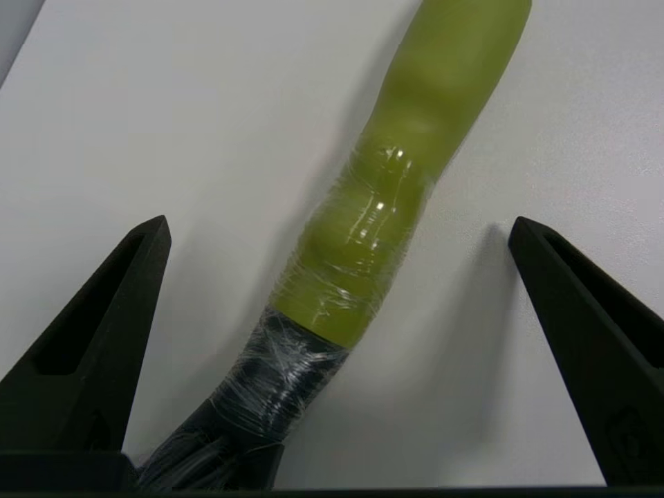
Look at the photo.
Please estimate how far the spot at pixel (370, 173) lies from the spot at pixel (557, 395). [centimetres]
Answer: Estimated: 8.9 centimetres.
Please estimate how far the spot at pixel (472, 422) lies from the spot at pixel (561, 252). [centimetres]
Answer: Estimated: 6.3 centimetres.
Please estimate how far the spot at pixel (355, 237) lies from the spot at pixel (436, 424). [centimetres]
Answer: Estimated: 6.9 centimetres.
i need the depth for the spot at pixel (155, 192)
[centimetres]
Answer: Its depth is about 15.6 centimetres.
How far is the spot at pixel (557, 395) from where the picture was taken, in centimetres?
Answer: Close to 13.7 centimetres.
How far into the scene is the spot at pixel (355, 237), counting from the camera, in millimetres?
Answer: 115 millimetres from the camera.
